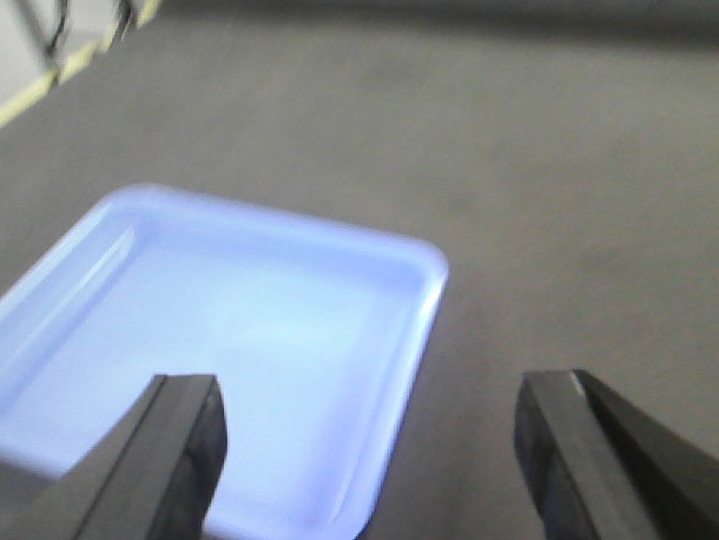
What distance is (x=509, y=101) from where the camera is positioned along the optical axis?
66.8 cm

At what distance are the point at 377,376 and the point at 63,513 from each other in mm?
355

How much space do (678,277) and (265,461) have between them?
0.35m

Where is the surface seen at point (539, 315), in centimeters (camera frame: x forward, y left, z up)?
(46.0, -14.1, -3.6)

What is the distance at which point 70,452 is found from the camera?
0.41 metres

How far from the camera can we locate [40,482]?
396mm

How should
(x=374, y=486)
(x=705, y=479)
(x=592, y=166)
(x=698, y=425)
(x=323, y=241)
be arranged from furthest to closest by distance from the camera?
(x=592, y=166)
(x=323, y=241)
(x=698, y=425)
(x=374, y=486)
(x=705, y=479)

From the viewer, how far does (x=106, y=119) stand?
734 mm

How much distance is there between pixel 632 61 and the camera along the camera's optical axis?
0.71 metres

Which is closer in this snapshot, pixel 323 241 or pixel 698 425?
pixel 698 425

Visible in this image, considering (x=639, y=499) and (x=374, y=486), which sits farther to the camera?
(x=374, y=486)

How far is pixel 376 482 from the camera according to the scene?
1.157ft

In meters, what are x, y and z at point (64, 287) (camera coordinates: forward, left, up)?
(0.499, 0.250, -0.014)

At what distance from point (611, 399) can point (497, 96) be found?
2.067 ft

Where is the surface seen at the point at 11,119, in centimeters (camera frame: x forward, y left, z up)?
(74.5, 44.4, 19.2)

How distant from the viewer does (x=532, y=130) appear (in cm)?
62.6

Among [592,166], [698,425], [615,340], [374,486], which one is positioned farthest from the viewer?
[592,166]

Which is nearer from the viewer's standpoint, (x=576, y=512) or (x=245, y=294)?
(x=576, y=512)

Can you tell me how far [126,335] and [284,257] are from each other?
143 millimetres

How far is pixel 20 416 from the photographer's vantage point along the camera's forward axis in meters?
0.43

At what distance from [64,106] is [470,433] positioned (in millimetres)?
664

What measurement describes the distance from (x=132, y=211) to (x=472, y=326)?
32.2 centimetres

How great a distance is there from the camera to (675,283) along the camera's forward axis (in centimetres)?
47.3
